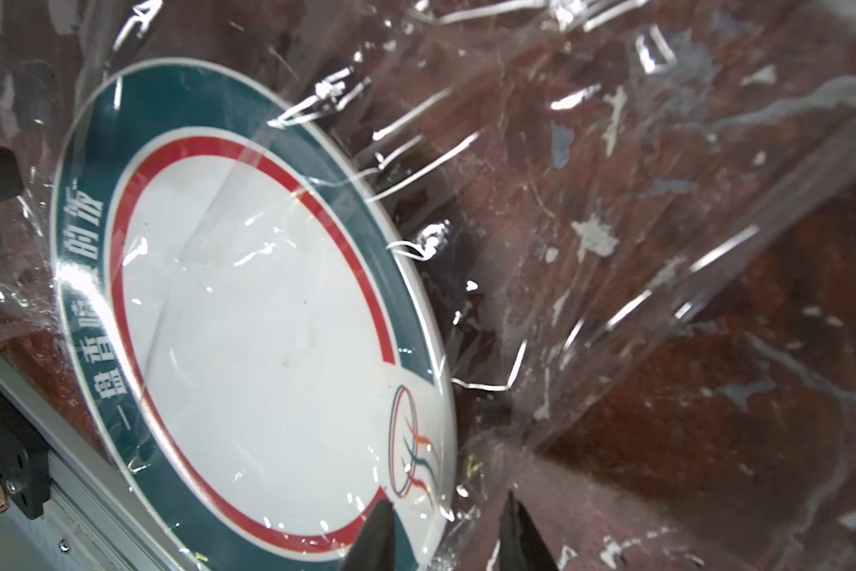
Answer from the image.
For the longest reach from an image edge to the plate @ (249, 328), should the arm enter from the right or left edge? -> right
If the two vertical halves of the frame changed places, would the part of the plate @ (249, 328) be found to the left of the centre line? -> no
